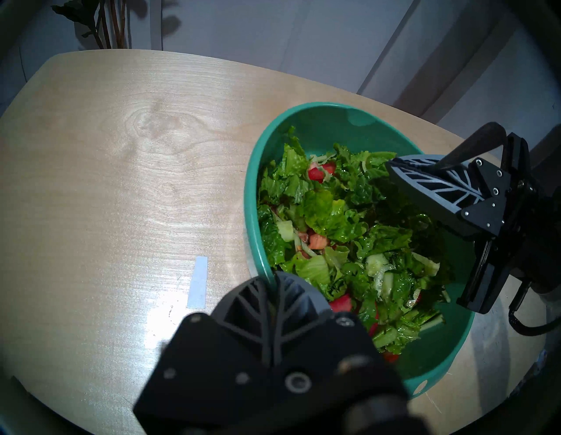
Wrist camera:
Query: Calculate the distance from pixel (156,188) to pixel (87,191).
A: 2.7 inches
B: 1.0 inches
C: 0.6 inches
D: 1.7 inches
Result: A
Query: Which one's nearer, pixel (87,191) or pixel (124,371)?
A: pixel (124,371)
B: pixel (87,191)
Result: A
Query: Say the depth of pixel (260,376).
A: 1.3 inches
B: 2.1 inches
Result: B
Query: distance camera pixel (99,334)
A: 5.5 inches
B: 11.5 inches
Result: A
